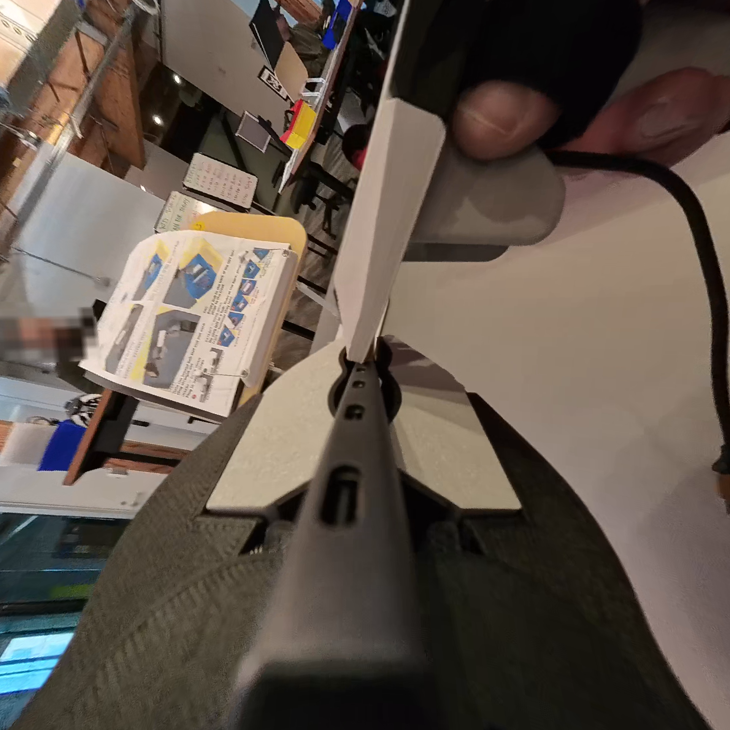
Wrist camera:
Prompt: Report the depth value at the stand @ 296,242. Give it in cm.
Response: 47.9

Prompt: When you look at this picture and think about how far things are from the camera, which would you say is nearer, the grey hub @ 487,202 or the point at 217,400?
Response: grey hub @ 487,202

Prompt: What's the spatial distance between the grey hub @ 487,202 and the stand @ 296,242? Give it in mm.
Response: 448

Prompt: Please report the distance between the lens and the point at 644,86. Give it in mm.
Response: 83

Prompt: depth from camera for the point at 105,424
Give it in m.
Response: 1.388

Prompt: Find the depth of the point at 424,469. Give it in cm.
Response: 7.1

